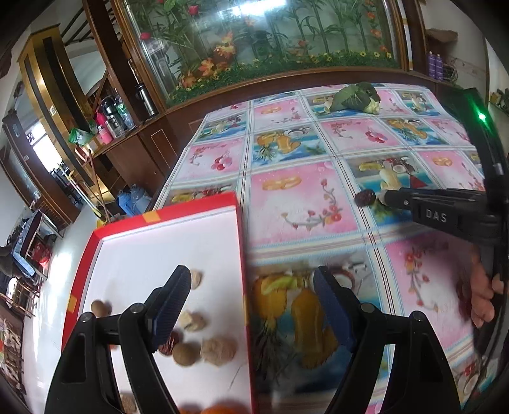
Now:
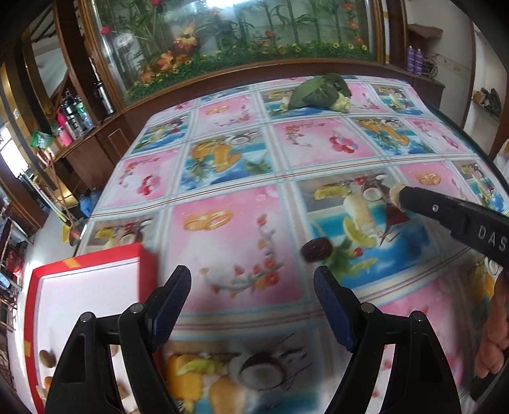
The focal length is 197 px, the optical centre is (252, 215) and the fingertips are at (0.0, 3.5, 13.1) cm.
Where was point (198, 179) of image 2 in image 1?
[267, 158]
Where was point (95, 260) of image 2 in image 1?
[182, 211]
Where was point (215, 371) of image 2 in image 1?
[298, 285]
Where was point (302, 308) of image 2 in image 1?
[360, 235]
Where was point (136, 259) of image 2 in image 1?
[231, 207]
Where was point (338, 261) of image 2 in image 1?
[380, 207]
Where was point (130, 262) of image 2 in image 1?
[224, 210]
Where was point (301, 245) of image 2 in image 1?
[354, 196]
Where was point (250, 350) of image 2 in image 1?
[325, 265]
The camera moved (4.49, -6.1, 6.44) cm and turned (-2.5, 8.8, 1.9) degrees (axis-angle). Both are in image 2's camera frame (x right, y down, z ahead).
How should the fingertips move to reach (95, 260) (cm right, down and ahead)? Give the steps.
In image 1: (182, 211)
Lens distortion: too large to triangulate
Depth by eye ≈ 16.1 cm
Right of the camera ≈ -17.3 cm
Down from the camera ≈ 4.9 cm
Offset = (right, down, depth) - fingertips = (-17.3, 4.9, 16.1) - (0.0, 3.5, 13.1) = (-17.3, 1.4, 3.0) cm
Is that point where the fingertips would close? no
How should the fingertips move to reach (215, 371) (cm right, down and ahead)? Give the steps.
In image 1: (298, 285)
Lens distortion: too large to triangulate
Depth by eye ≈ 11.1 cm
Right of the camera ≈ -2.8 cm
Down from the camera ≈ 11.7 cm
Offset = (right, down, depth) - fingertips = (-2.8, 11.7, 11.1) - (0.0, 3.5, 13.1) = (-2.8, 8.2, -2.0) cm
Is that point where the fingertips would close? no
